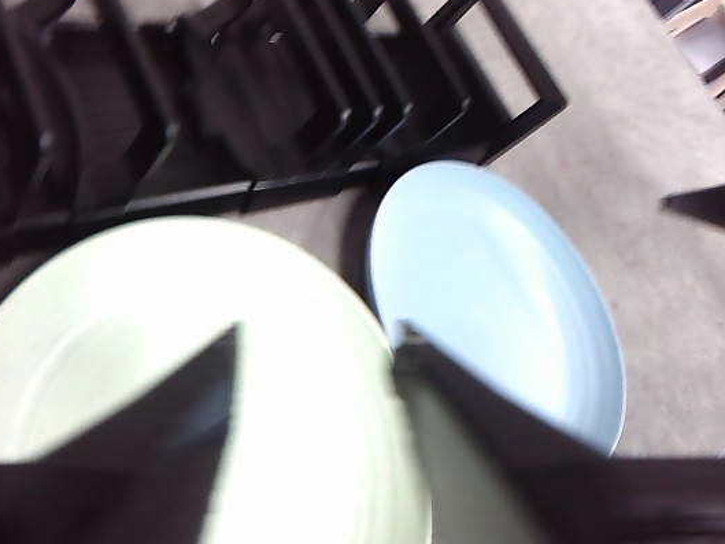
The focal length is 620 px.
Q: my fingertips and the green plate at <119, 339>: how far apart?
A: Approximately 157 millimeters.
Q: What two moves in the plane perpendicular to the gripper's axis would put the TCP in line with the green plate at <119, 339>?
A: 84 millimeters left, then 69 millimeters down.
